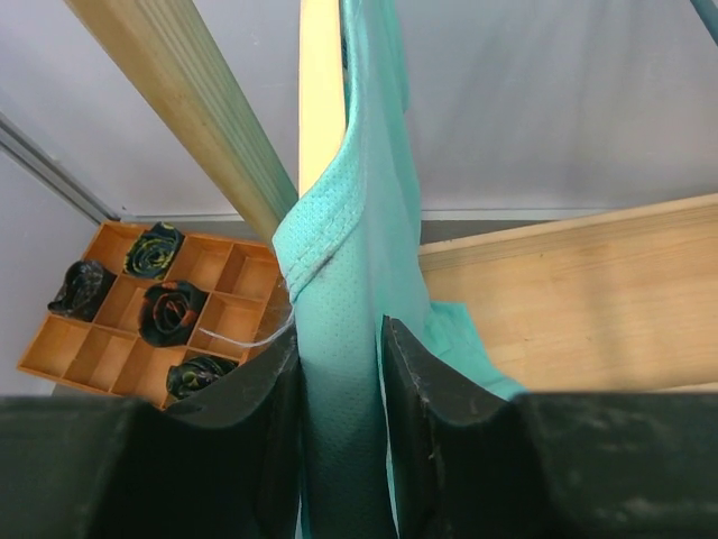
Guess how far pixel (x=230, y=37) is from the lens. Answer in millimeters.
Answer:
459 millimeters.
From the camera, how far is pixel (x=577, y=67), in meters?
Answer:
0.44 meters.
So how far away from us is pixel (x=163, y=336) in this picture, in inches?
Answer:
23 inches.
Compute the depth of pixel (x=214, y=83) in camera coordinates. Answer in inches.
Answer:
7 inches.
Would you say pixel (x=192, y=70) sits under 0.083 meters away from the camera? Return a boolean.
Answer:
False
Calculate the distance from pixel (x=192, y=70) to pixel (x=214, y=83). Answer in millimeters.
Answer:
17 millimeters.
